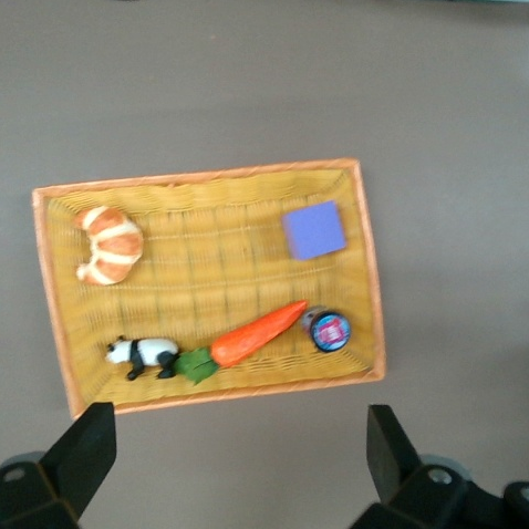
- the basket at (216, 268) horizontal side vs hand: left
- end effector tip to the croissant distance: 409 mm
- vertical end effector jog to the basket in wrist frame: 25 mm up
